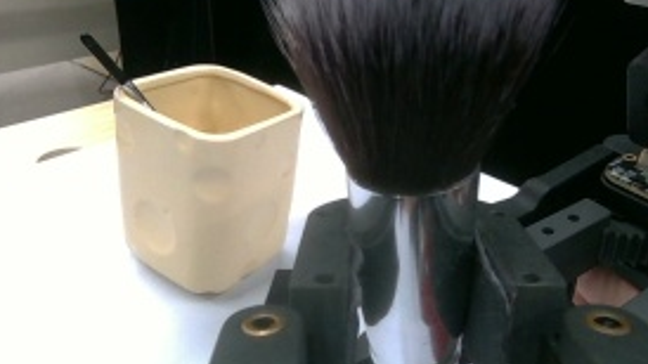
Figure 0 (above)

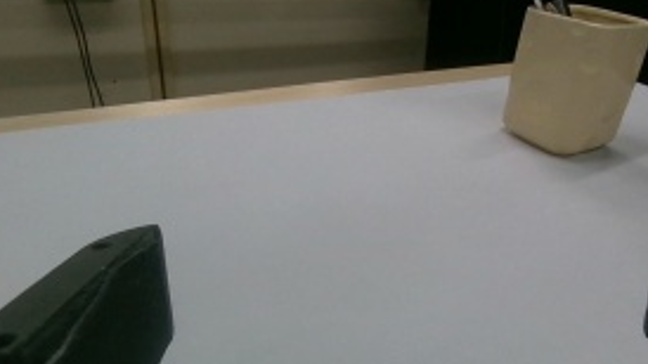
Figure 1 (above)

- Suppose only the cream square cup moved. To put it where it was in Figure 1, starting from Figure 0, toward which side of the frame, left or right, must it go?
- right
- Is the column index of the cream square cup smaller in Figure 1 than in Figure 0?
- no
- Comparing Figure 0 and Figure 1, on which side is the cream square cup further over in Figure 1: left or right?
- right
